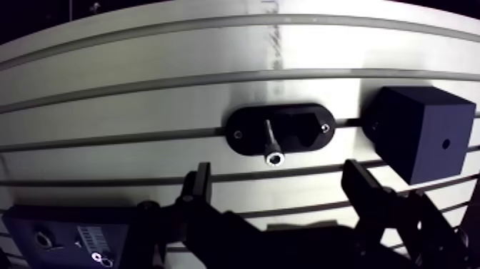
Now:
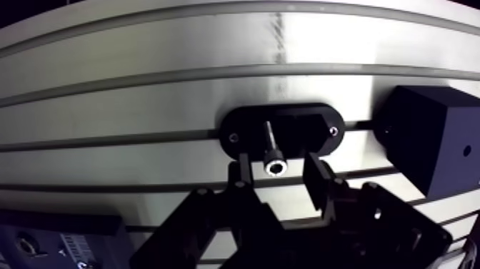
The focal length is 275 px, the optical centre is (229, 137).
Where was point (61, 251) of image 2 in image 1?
[77, 242]
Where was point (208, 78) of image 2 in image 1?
[215, 82]
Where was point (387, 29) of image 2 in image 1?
[373, 37]
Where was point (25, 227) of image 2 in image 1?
[43, 220]
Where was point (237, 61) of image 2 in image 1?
[240, 67]
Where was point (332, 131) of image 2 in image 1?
[324, 128]
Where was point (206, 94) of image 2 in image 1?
[213, 97]
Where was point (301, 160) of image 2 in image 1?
[297, 154]
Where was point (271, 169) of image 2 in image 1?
[271, 160]
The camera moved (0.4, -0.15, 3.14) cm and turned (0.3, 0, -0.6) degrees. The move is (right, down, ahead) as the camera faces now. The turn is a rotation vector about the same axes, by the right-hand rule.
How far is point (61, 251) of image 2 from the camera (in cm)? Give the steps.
In image 1: (77, 242)
Lens distortion: too large to triangulate
Estimated depth ~ 26.6 cm
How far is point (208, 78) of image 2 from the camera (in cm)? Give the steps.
In image 1: (215, 82)
Lens distortion: small
With the camera's turn undone = (215, 82) rotated by (-0.3, 0, 0.6) degrees = (216, 83)
Disparity in x = 216 - 208 = 8 px, too small to triangulate
Estimated depth ~ 21.2 cm
